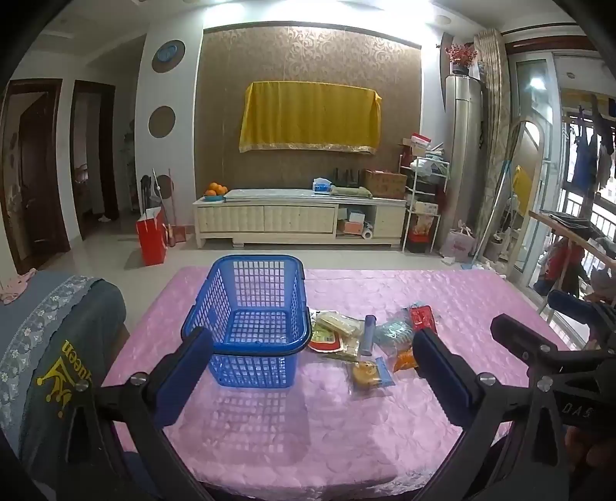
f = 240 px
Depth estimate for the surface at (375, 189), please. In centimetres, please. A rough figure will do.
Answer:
182 cm
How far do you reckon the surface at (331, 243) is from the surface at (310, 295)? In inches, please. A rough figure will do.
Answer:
53 in
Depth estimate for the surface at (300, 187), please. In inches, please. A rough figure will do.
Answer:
80 in
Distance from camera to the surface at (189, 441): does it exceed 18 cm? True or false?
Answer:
true
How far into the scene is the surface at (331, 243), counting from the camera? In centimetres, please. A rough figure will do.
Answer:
191 cm
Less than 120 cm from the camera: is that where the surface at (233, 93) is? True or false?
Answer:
false
